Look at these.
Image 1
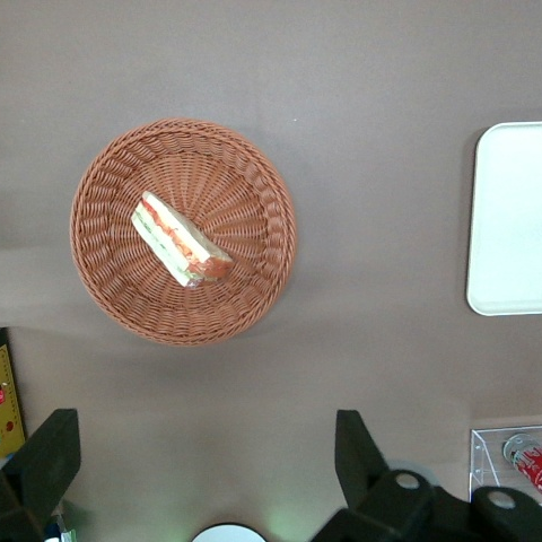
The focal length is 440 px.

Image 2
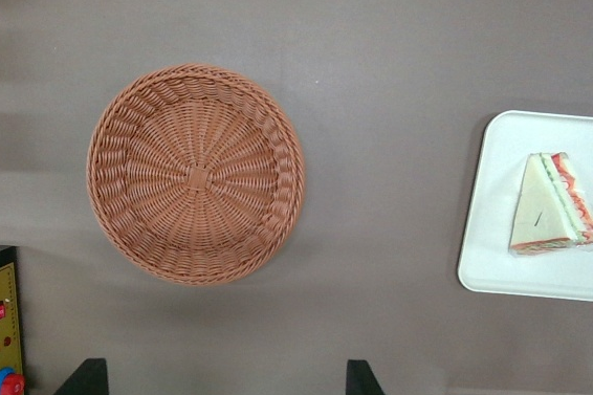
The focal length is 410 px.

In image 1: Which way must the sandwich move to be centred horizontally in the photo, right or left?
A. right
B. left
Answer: A
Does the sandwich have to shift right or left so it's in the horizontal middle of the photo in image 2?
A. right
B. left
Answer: B
